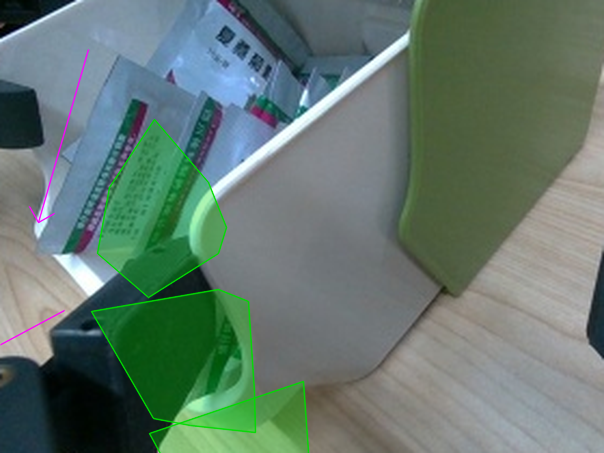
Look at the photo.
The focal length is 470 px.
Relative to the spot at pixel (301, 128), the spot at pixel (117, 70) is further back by 72 mm.
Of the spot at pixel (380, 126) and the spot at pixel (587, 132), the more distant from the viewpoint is the spot at pixel (587, 132).
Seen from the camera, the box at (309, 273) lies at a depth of 103 mm.
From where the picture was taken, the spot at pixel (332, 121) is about 88 mm away.
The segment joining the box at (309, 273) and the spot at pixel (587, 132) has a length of 210 mm.
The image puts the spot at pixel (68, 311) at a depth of 236 mm.
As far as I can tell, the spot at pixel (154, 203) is 170 mm from the camera.
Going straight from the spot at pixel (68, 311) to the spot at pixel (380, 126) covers 198 mm.
